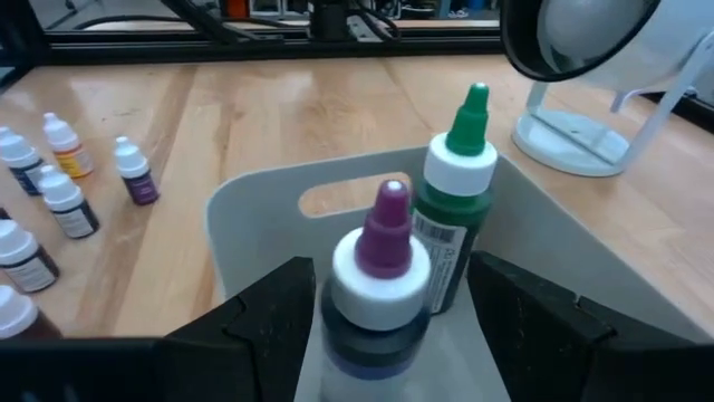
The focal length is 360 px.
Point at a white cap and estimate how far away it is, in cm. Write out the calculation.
Location: (132, 165)
Edge pixels: (118, 137), (138, 176)
Span in pixels = √((138 − 118)² + (176 − 137)²) = 44 px
Physical span ≈ 2.7 cm
Distance from the camera = focal length × physical span / span in pixels = 360 × 2.7 / 44 = 22.1 cm
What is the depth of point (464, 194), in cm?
14.1
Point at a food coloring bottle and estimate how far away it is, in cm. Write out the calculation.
Location: (65, 201)
Edge pixels: (45, 167), (86, 236)
Span in pixels = √((86 − 45)² + (236 − 167)²) = 80 px
Physical span ≈ 4.7 cm
Distance from the camera = focal length × physical span / span in pixels = 360 × 4.7 / 80 = 21.1 cm
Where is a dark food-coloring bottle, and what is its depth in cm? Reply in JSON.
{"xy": [373, 307], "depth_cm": 9.6}
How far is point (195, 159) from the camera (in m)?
0.301
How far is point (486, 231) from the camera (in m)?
0.185
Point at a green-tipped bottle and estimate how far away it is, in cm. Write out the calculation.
Location: (452, 201)
Edge pixels: (418, 186), (487, 207)
Span in pixels = √((487 − 418)² + (207 − 186)²) = 72 px
Physical span ≈ 2.9 cm
Distance from the camera = focal length × physical span / span in pixels = 360 × 2.9 / 72 = 14.5 cm
